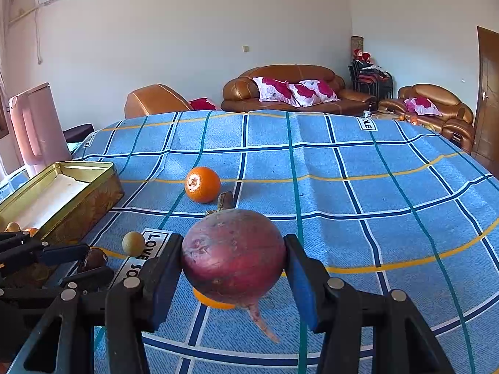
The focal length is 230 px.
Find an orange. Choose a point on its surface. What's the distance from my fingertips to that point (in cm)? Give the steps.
Where the fingertips would meet: at (233, 242), depth ≈ 12.9 cm
Orange: at (201, 183), depth ≈ 26.9 cm
Ahead = object depth - fingertip depth = 26.9 - 12.9 = 14.0 cm
Right of the fingertips ≈ -3.7 cm
Down from the fingertips ≈ -3.2 cm
Distance = sqrt(ahead^2 + right^2 + down^2) = sqrt(14.0^2 + (-3.7)^2 + (-3.2)^2) = 14.8 cm
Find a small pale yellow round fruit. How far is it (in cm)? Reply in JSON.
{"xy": [132, 243], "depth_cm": 20.4}
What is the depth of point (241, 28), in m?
2.423
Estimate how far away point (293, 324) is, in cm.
13.6
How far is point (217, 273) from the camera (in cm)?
8.8
